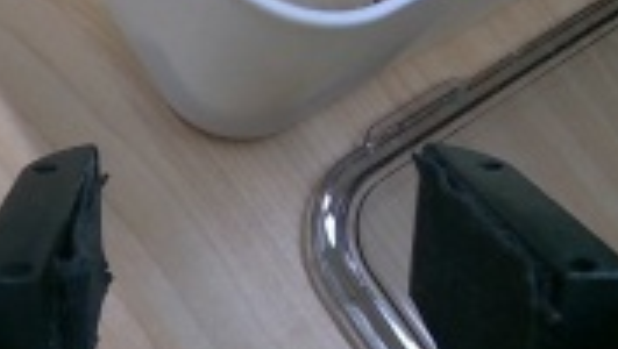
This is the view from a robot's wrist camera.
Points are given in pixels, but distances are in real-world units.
Pixel (x=169, y=221) is how far from pixel (x=26, y=109)? Reply in plain English. Around 5.0 cm.
Work out how far pixel (x=277, y=36) is from the camera's viewpoint. Reply in plain English. Somewhere near 15.2 cm.
Is the camera more than 30 cm away from pixel (x=326, y=36)? no
Given pixel (x=169, y=221) and pixel (x=525, y=106), return the one farther from the camera. Reply in plain English. That's pixel (x=525, y=106).
How far into the scene is pixel (x=26, y=109), counting from the camera? Reply in plain English. Roughly 19.9 cm.
In this picture, how far from the camera is pixel (x=197, y=116)? Reply in plain English. The depth is 20.2 cm.
